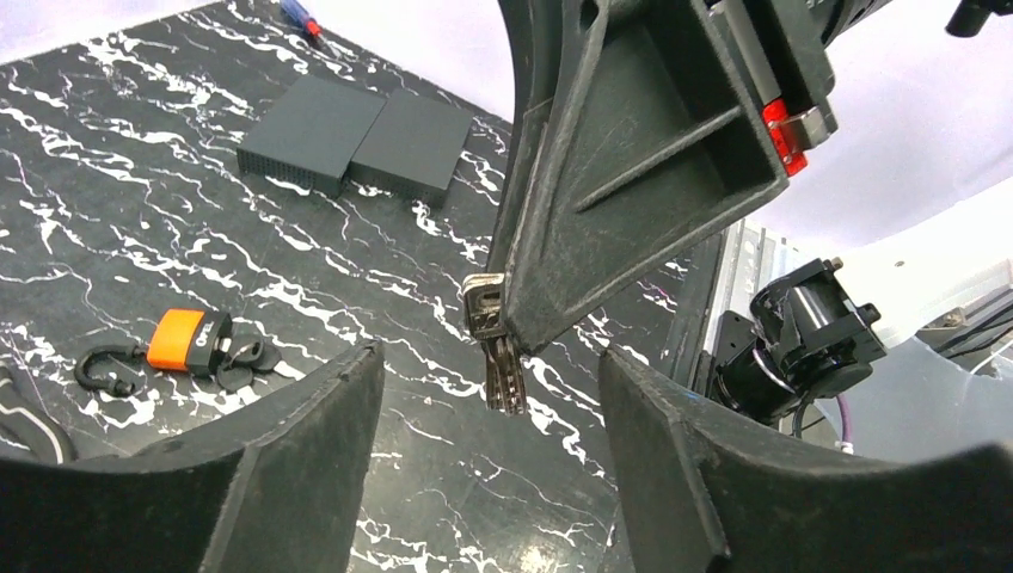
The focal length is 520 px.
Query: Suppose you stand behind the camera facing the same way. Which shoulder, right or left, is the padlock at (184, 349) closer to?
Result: left
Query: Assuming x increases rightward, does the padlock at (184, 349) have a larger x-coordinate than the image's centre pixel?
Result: no
